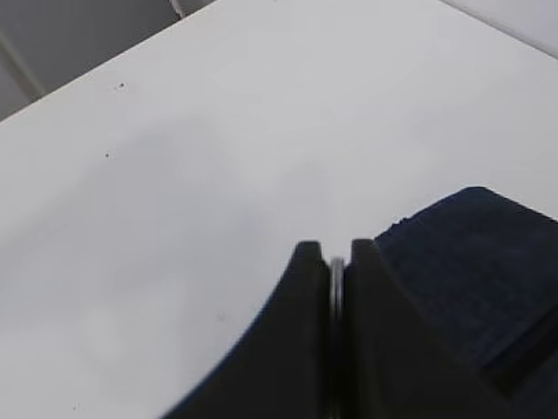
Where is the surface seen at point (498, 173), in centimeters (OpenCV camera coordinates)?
(15.3, -2.4, 45.9)

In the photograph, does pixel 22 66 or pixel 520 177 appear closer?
pixel 520 177

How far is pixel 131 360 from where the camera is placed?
0.461 meters

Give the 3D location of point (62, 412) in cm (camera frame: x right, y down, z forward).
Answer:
(-13.4, 12.5, 45.2)

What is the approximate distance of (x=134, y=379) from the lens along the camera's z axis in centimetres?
45.0

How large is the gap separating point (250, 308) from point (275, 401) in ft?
1.266

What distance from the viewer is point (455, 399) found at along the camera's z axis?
0.073m

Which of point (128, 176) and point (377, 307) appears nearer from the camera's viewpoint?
point (377, 307)

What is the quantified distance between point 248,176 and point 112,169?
0.462 ft

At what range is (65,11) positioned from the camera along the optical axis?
1.194 m

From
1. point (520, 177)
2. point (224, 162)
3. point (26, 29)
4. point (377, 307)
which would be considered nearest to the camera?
point (377, 307)

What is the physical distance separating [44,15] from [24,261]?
73.8 cm

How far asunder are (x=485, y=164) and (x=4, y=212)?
41.8 centimetres

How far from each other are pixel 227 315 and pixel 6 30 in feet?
2.884

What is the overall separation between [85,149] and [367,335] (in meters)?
0.602

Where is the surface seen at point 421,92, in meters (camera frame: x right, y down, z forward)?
(0.117, -0.096, 0.543)

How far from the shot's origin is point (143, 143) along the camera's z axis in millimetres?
626

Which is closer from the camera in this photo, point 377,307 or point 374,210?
point 377,307

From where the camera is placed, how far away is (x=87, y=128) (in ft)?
2.216

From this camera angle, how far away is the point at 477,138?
48.8 cm

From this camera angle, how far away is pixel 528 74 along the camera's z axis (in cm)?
51.2

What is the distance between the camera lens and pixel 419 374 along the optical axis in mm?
78

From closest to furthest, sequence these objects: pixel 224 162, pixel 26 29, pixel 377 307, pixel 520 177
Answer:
pixel 377 307 < pixel 520 177 < pixel 224 162 < pixel 26 29
